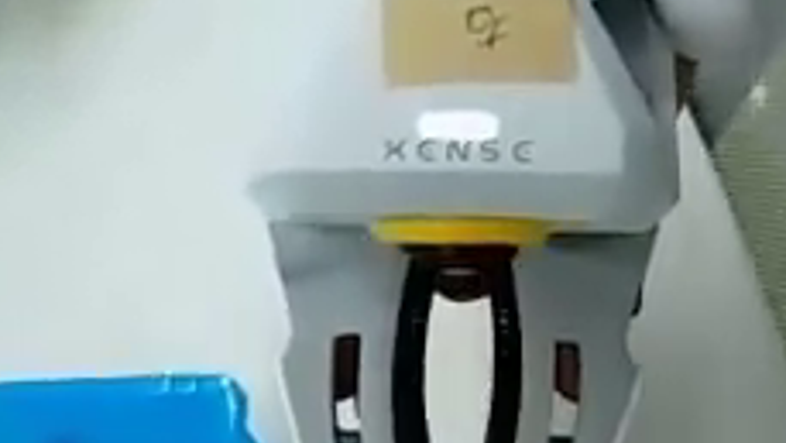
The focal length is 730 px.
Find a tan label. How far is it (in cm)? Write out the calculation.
Pixel: (444, 29)
Endpoints: (382, 35), (574, 27)
Span in pixels = √((574 - 382)² + (35 - 27)²) = 192 px
Actual span ≈ 2.4 cm
Depth = focal length · actual span / span in pixels = 730 · 2.4 / 192 = 9.1 cm
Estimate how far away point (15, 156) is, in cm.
42.2
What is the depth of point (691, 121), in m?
0.387
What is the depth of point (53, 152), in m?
0.419
